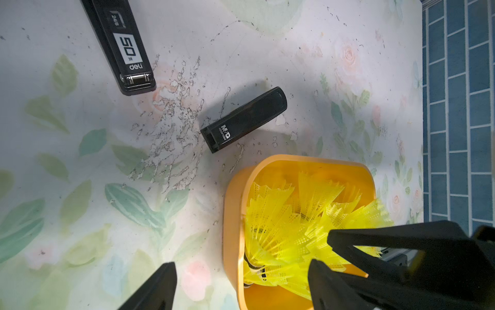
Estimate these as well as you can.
Question: Compute the depth of the shorter black stapler at 244,119 in camera coordinates. Answer in cm.
Answer: It's about 18.7 centimeters away.

Question: How much is the width of the shorter black stapler at 244,119, in cm?
Answer: 2.8 centimeters wide.

Question: How much is the distance from the long black stapler at 118,45 to the shorter black stapler at 244,119, in cm?
Answer: About 11.9 centimeters.

Question: how long is the thing, the shorter black stapler at 244,119
Answer in cm.
Answer: It's about 10.7 centimeters long.

